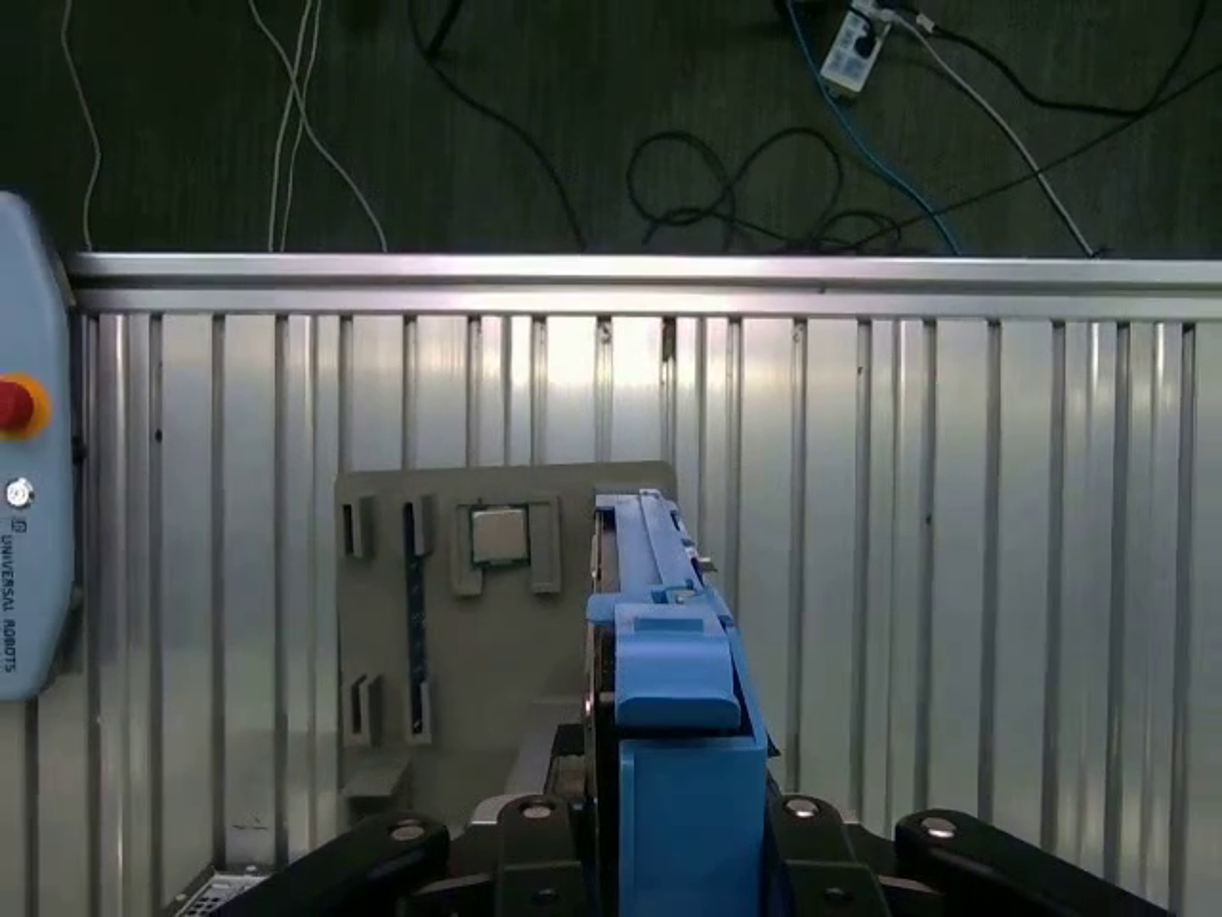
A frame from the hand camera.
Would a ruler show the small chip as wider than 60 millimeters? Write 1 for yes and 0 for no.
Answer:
0
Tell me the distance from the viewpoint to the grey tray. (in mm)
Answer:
The camera is 460 millimeters from the grey tray.
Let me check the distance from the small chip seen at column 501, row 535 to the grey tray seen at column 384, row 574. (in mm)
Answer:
About 77 millimeters apart.
